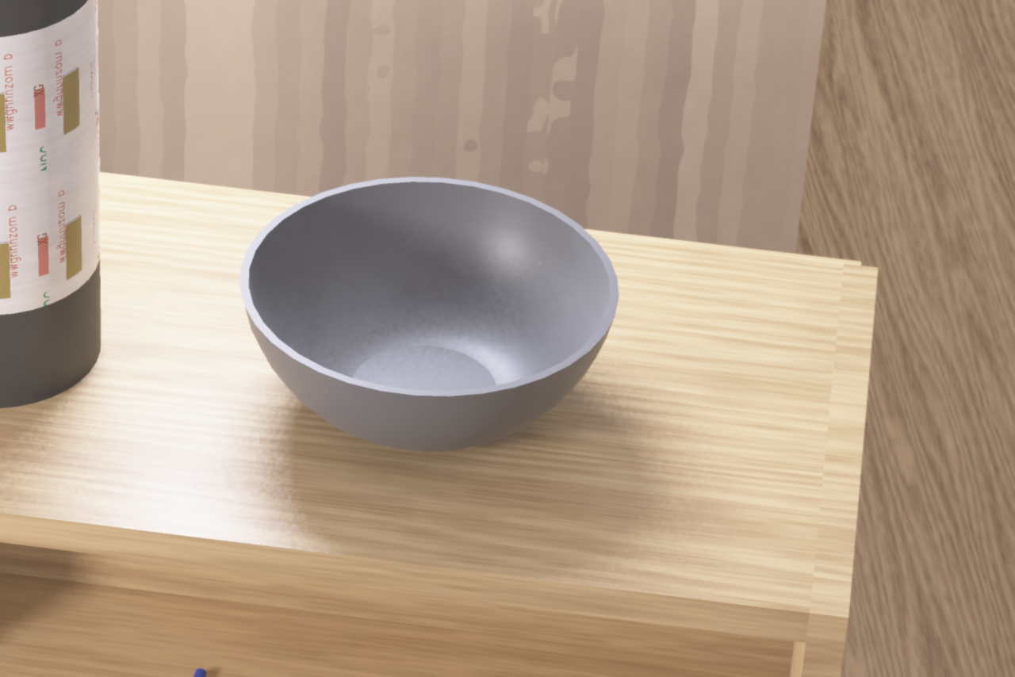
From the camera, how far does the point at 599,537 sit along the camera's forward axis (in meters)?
1.248

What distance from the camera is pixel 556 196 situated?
78.74 inches

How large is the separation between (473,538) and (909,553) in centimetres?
219.2

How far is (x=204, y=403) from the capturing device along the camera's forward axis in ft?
4.253

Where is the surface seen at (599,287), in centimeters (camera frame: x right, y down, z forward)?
(3.2, -1.8, 129.3)

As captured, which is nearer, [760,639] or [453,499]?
[453,499]

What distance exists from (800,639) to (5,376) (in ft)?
0.944

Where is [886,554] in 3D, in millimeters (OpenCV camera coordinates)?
(347, 197, 3396)

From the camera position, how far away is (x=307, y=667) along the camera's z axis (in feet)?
4.888

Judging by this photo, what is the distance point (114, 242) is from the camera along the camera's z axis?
1372 mm

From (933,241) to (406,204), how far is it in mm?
2530

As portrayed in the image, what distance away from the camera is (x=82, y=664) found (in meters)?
1.484

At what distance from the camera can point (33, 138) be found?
1.228 m

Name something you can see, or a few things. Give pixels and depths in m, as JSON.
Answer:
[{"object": "bowl", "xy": [427, 308], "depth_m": 1.332}]

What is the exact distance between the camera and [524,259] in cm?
132.5

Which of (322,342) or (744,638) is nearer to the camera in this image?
(322,342)

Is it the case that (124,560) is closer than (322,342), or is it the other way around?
(322,342)

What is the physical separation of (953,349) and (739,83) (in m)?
1.731
